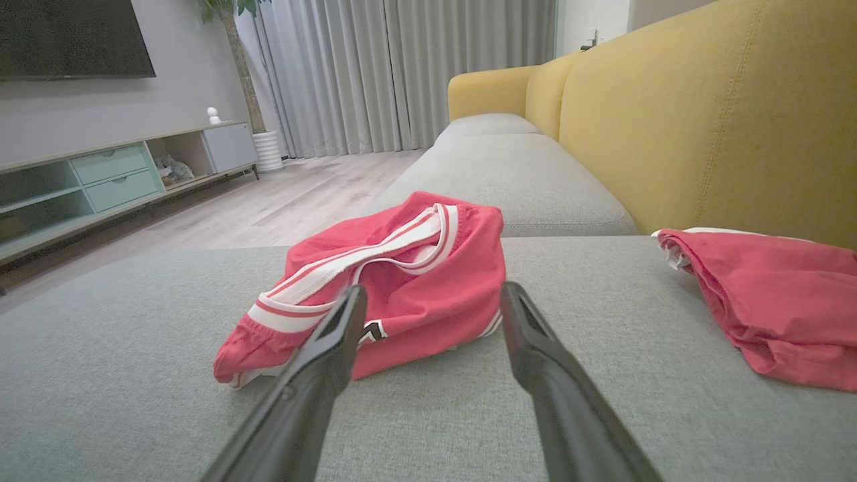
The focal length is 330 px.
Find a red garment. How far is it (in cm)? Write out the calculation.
Position in the image: (402, 282)
Edges: (227, 339), (502, 247)
Span in the image = √((502 - 227)² + (339 - 247)²) = 290 px
Actual span ≈ 21.0 cm
Distance from the camera = focal length · actual span / span in the image = 330 · 21.0 / 290 = 23.9 cm
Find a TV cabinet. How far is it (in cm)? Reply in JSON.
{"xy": [101, 181], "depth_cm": 171.7}
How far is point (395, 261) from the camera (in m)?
0.232
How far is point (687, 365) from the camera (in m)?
0.229
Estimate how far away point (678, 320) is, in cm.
27.1
